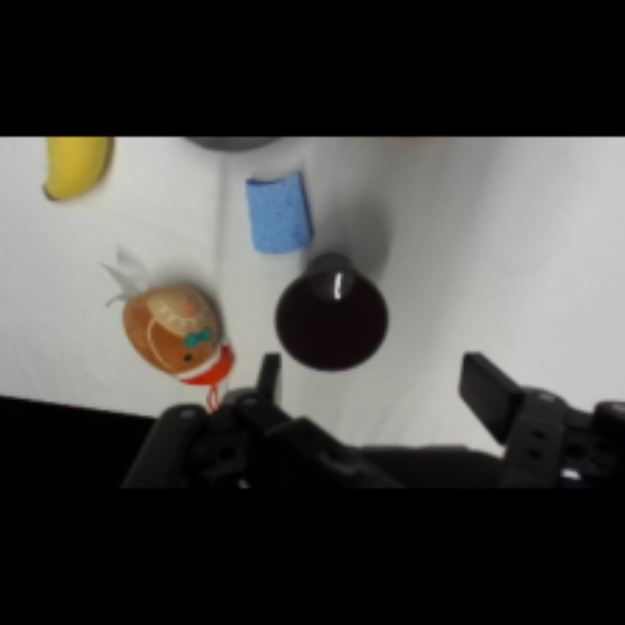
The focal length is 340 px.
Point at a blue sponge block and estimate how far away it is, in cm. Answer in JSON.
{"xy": [277, 210], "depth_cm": 33.7}
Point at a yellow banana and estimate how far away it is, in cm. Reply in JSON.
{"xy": [76, 163], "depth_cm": 33.3}
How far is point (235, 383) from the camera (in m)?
0.464
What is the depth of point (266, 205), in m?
0.336
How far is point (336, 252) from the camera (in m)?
0.389
